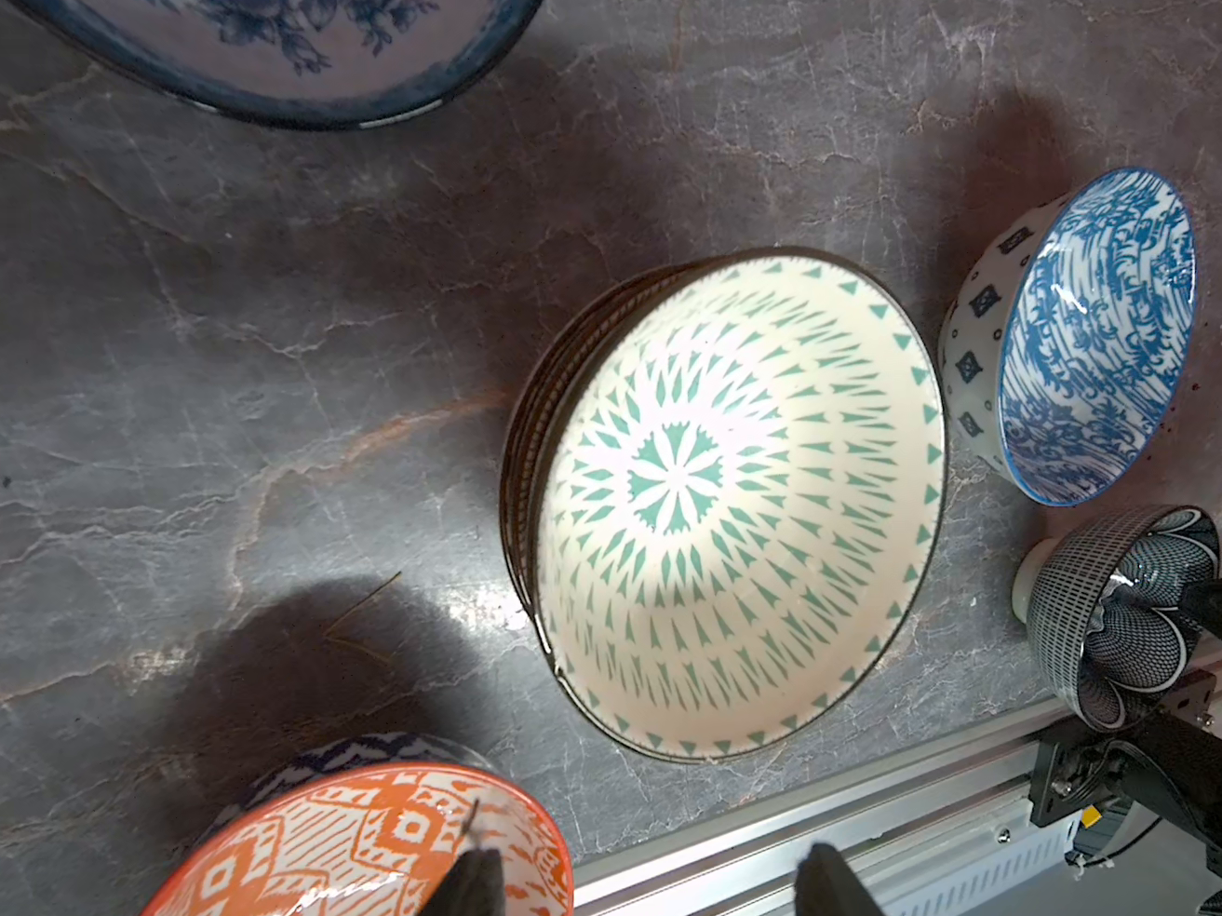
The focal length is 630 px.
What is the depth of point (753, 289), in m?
0.141
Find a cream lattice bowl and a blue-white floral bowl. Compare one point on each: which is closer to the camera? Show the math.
Cream lattice bowl: pixel (738, 473), depth ≈ 19.9 cm
Blue-white floral bowl: pixel (1067, 326), depth ≈ 28.8 cm
Comparison: 19.9 < 28.8
Closer: cream lattice bowl
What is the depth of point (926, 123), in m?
0.248
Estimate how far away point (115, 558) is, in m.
0.171
